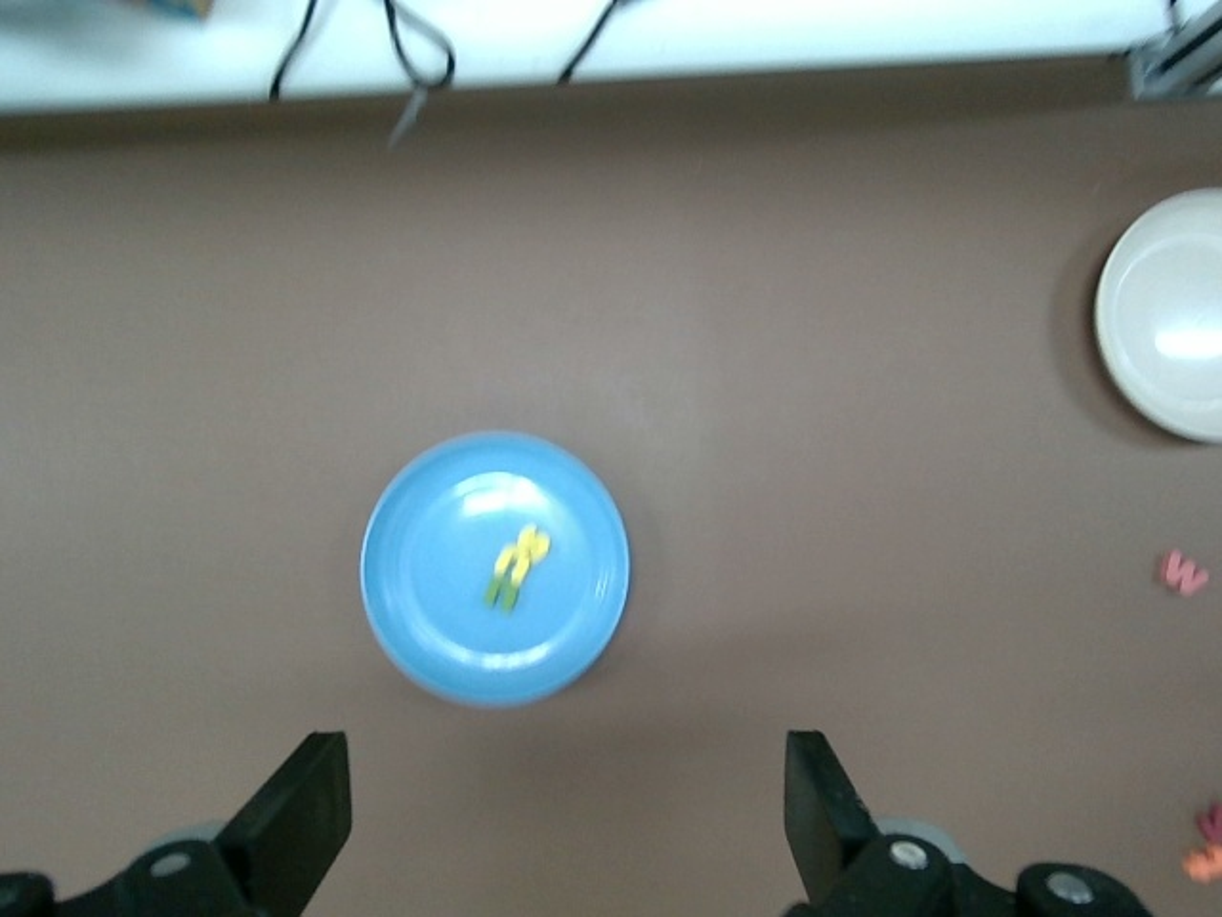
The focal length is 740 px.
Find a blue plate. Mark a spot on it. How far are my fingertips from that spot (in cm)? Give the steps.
Where the fingertips would meet: pixel (570, 746), depth ≈ 16.4 cm
Blue plate: pixel (455, 514), depth ≈ 56.6 cm
Forward = object depth − fingertip depth = 56.6 − 16.4 = 40.2 cm
Right of the fingertips ≈ -11.3 cm
Down from the fingertips ≈ -2.6 cm
Distance = √(forward² + right² + down²) = √(40.2² + (-11.3)² + (-2.6)²) = 41.8 cm
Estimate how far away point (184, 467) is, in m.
0.567
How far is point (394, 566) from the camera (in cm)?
55.6
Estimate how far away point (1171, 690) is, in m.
0.586
